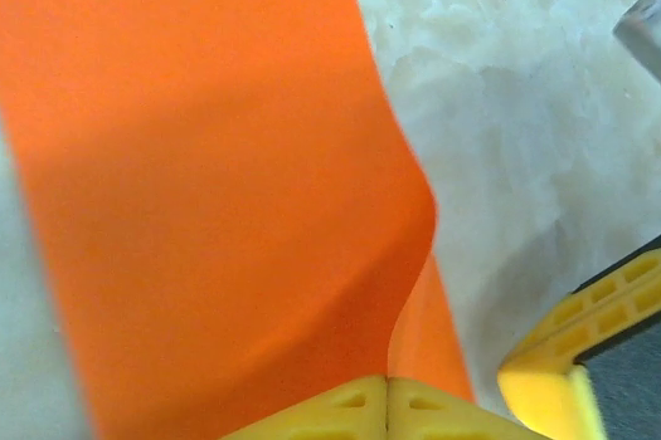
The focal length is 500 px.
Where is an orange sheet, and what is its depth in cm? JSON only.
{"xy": [228, 196], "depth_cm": 12.1}
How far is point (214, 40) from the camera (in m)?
0.125
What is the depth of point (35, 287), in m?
0.097
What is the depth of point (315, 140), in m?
0.137
